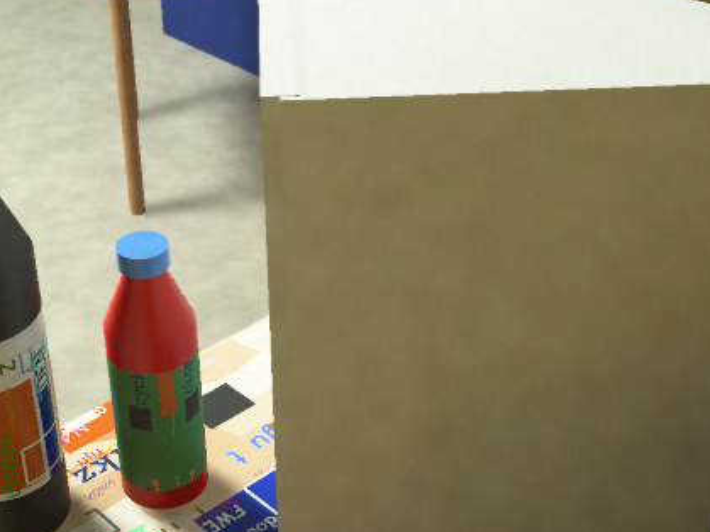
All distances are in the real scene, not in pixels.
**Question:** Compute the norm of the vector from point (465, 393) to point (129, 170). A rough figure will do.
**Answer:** Point (465, 393) and point (129, 170) are 1807 millimeters apart.

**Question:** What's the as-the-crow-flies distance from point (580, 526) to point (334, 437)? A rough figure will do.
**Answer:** The vector from point (580, 526) to point (334, 437) has a length of 145 millimeters.

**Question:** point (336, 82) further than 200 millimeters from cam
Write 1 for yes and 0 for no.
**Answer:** 1

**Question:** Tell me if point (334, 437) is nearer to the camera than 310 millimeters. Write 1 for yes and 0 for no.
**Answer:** 0

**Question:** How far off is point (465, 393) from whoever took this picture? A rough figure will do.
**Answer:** Point (465, 393) lies at roughly 686 millimeters from the camera.

